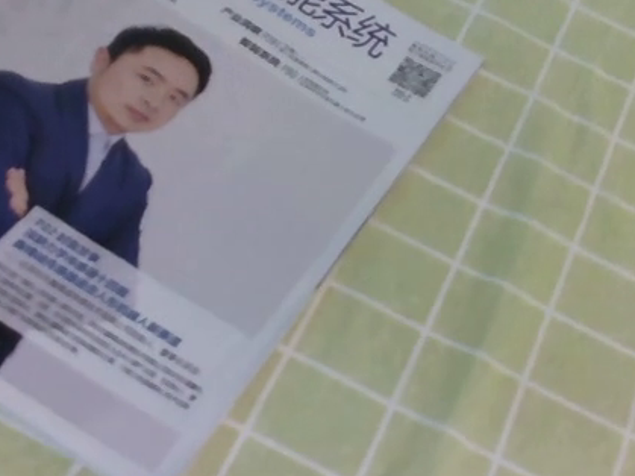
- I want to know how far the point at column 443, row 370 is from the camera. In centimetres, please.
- The range from the camera to the point at column 443, row 370 is 40.0 centimetres.
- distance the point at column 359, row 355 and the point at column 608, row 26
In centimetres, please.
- The point at column 359, row 355 and the point at column 608, row 26 sit about 26.7 centimetres from each other.
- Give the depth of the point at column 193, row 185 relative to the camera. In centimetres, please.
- In this image, the depth of the point at column 193, row 185 is roughly 42.4 centimetres.
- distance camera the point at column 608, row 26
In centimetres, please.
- Relative to the camera, the point at column 608, row 26 sits at a depth of 53.5 centimetres.
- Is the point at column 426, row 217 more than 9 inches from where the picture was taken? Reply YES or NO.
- YES.
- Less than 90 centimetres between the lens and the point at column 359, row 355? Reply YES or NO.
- YES.
